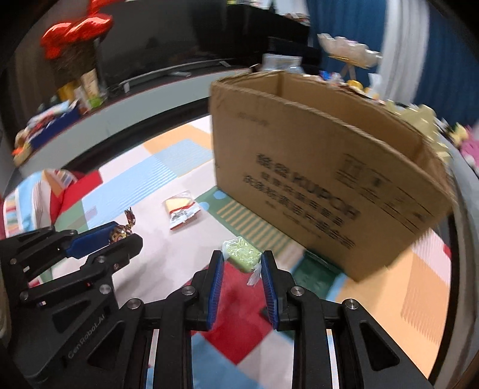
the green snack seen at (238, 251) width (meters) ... 0.018
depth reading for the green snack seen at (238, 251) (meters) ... 0.121
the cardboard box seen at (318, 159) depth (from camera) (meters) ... 0.125
